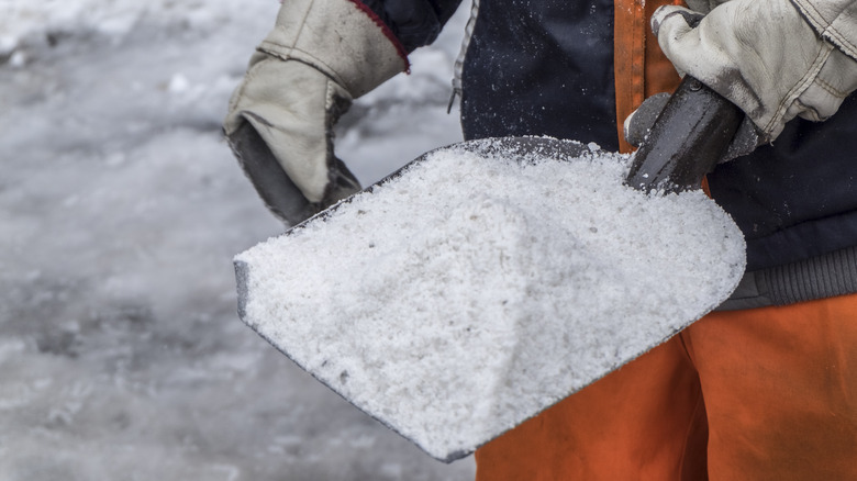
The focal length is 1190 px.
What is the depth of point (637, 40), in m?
0.894
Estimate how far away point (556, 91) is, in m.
0.972
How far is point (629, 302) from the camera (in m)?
0.787
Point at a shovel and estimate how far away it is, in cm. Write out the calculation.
Location: (502, 275)
Endpoints: (274, 345), (718, 209)
Span in pixels = √((718 − 274)² + (345 − 209)²) = 464 px
Actual span ≈ 31.0 cm
Distance from the camera = focal length × actual span ÷ span in pixels = 1190 × 31.0 ÷ 464 = 79.5 cm
